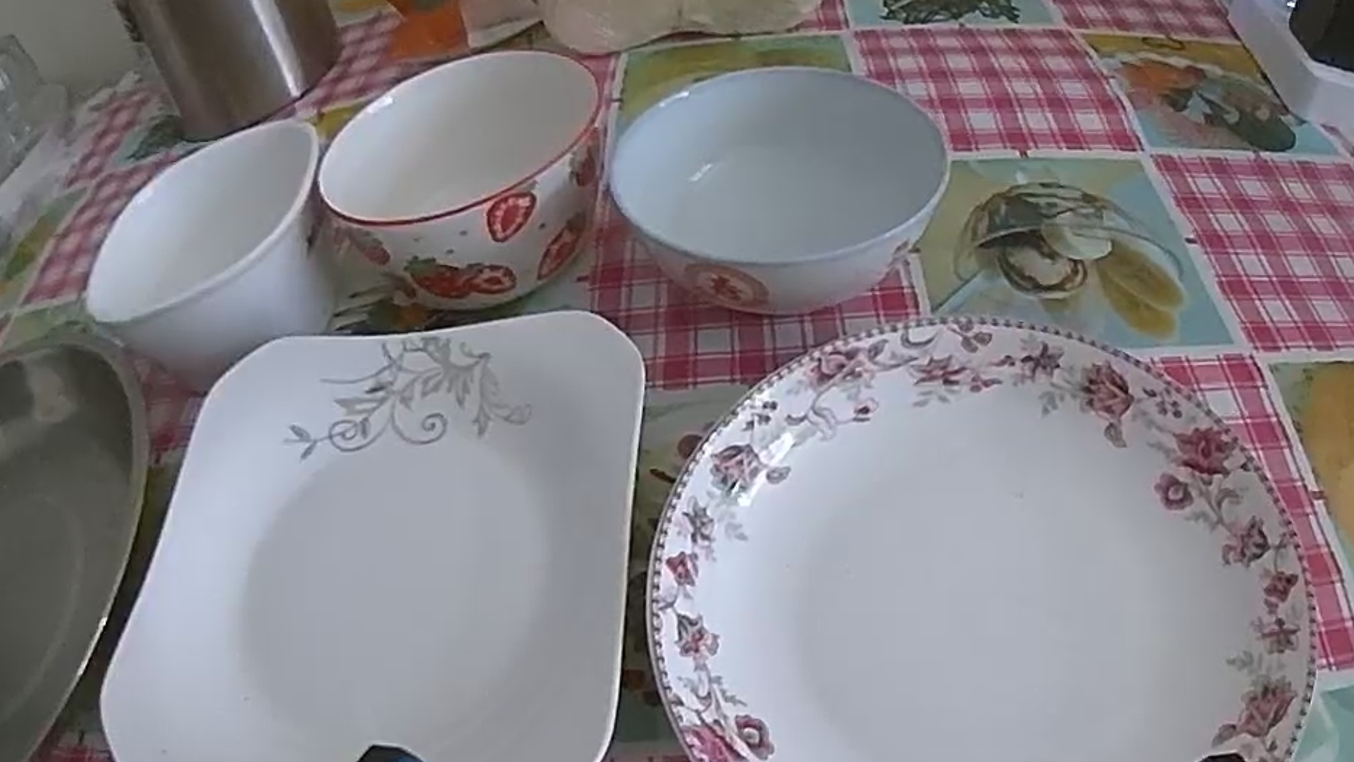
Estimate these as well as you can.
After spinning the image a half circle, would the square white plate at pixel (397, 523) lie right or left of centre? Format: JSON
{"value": "right"}
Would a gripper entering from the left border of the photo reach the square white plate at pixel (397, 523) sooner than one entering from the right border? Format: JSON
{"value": "yes"}
